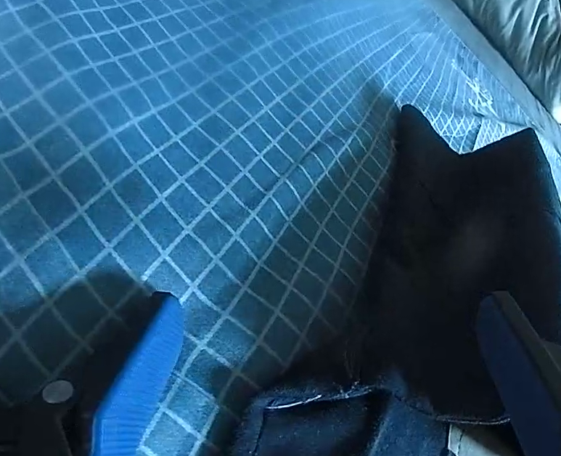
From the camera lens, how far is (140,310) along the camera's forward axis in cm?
10.0

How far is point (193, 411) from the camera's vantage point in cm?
10.6

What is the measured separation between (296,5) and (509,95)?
56.5 cm

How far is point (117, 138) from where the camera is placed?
0.128 meters

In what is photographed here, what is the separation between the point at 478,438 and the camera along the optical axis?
161 mm

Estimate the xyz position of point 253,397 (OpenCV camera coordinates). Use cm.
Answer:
(-0.8, 4.7, 11.8)

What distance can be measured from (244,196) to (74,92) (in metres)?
0.067

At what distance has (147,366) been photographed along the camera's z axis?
88 millimetres

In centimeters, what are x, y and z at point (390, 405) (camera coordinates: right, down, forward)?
(3.6, 6.1, 14.1)

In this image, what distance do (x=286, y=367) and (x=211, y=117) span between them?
9.3cm

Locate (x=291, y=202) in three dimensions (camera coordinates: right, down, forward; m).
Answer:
(0.004, -0.010, 0.168)

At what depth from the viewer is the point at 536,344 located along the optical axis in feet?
0.270

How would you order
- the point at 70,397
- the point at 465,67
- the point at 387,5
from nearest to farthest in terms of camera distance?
the point at 70,397
the point at 387,5
the point at 465,67

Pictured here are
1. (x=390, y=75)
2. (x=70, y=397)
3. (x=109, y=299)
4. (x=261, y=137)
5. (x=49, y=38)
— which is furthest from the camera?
(x=390, y=75)

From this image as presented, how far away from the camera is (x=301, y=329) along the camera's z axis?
14.1 cm

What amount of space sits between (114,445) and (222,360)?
0.163 ft

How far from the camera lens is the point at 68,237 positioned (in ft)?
0.342

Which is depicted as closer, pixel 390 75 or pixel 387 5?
pixel 390 75

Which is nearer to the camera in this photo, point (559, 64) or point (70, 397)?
point (70, 397)

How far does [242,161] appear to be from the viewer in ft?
0.529

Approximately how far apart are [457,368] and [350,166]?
105 millimetres

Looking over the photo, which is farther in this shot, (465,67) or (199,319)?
(465,67)

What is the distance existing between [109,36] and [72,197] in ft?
0.236
